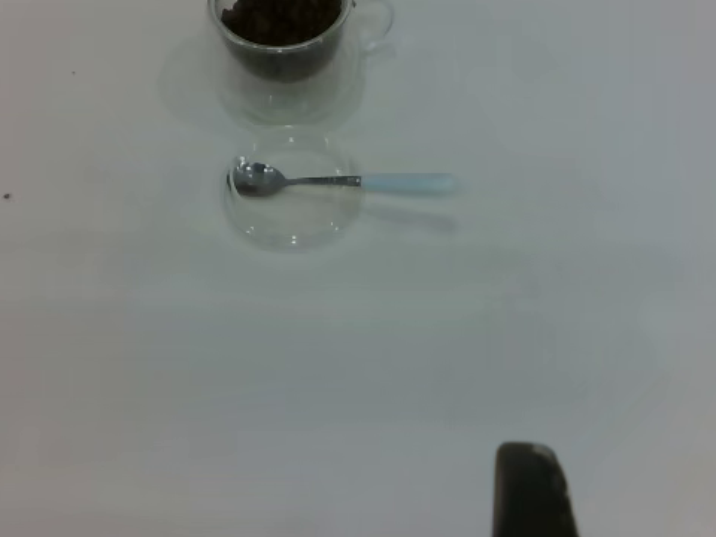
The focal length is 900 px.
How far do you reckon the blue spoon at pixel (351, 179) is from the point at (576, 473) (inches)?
8.9 in or so.
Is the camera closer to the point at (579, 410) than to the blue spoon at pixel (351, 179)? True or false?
True
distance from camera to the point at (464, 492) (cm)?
47.4 cm.
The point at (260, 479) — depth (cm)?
About 47.9 cm.
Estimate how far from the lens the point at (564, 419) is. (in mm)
Roughly 494 mm from the viewpoint.
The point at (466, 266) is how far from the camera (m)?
About 0.545 m from the camera.
